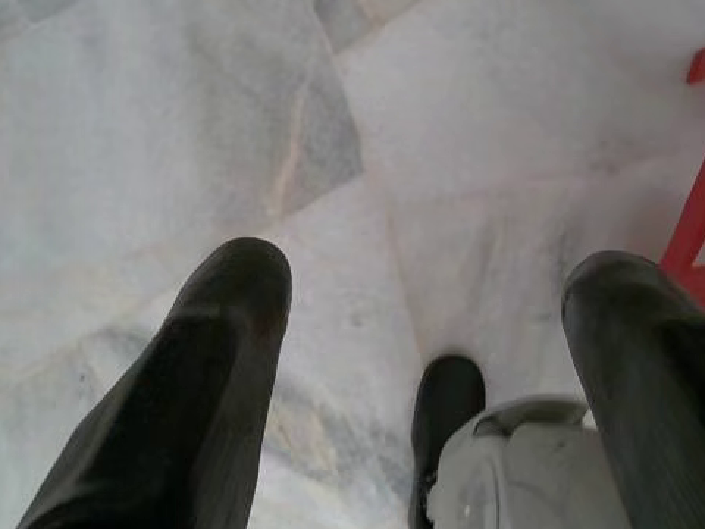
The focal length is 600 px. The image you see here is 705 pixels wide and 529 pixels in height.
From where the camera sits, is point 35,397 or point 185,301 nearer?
point 185,301

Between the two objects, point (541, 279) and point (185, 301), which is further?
point (541, 279)

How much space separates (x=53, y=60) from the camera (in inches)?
26.82

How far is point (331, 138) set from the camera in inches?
25.56

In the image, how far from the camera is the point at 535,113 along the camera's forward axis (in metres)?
0.632

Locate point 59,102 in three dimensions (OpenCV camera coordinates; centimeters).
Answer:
(-32.8, -18.2, 67.8)

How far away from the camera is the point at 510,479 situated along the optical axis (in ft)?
0.910

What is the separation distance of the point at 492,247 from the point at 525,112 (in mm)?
152

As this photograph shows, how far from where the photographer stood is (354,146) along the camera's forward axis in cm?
64.7

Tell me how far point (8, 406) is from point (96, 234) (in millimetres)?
209

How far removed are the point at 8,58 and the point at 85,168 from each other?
0.158 meters

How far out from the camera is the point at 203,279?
0.292 ft

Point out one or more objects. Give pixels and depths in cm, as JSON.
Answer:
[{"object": "grey-veined marble floor", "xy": [137, 99], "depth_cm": 67.0}]

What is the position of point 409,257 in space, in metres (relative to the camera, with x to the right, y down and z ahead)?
(0.060, -0.007, 0.637)

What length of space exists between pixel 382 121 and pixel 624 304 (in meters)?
0.586

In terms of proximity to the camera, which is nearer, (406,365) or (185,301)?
(185,301)

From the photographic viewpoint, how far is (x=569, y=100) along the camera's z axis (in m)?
0.630

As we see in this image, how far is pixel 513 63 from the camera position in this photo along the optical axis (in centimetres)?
63.6
